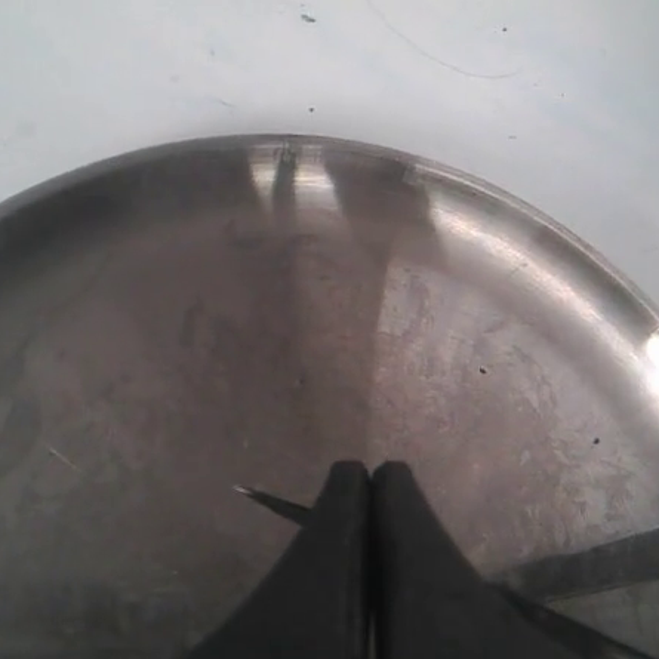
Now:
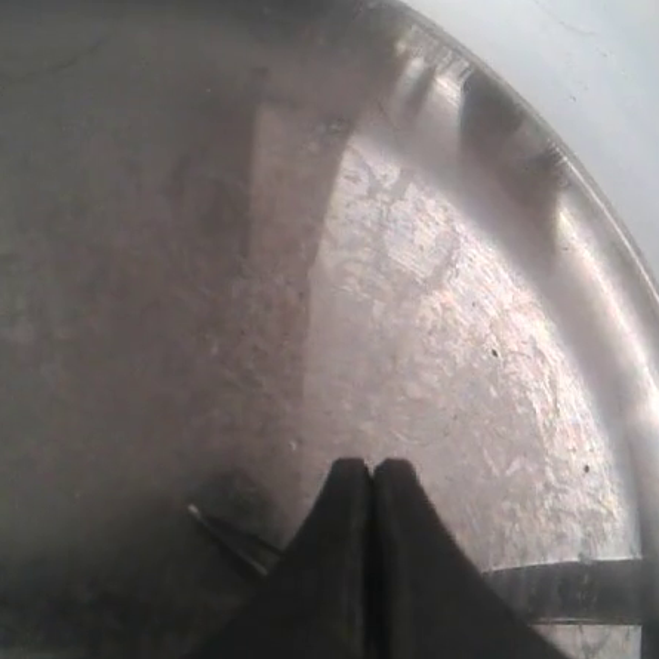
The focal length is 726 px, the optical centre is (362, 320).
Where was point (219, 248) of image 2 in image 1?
[231, 368]
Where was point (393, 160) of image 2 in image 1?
[354, 251]
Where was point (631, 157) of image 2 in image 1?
[579, 157]
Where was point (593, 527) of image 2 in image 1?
[614, 489]
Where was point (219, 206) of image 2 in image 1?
[223, 337]
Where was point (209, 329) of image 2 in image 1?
[238, 429]
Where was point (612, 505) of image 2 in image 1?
[629, 465]
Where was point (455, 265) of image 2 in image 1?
[428, 312]
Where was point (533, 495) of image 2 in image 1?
[548, 477]
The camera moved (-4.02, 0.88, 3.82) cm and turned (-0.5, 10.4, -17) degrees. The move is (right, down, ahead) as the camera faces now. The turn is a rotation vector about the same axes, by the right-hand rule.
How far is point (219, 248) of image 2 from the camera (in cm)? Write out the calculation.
Match in image 1: (231, 368)
Lens distortion: small
Corrected for the turn = (231, 368) rotated by (0.5, -10.4, 17) degrees = (83, 301)
Shift in x = 83 − 219 = -136 px
Pixels from centre = 83 − 362 = -279 px
Depth = (focal length × move right − pixels from centre × move ahead) / shift = (726 × (-4.02) − (-279) × 3.82) / (-136) = (-2918.52 − (-1065.78)) / (-136) = -1852.74 / (-136) = 13.6 cm
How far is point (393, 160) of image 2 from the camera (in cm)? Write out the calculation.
Match in image 1: (354, 251)
Lens distortion: small
Corrected for the turn = (354, 251) rotated by (0.5, -10.4, 17) degrees = (244, 225)
Shift in x = 244 − 393 = -149 px
Pixels from centre = 244 − 362 = -118 px
Depth = (focal length × move right − pixels from centre × move ahead) / shift = (726 × (-4.02) − (-118) × 3.82) / (-149) = (-2918.52 − (-450.76)) / (-149) = -2467.76 / (-149) = 16.6 cm
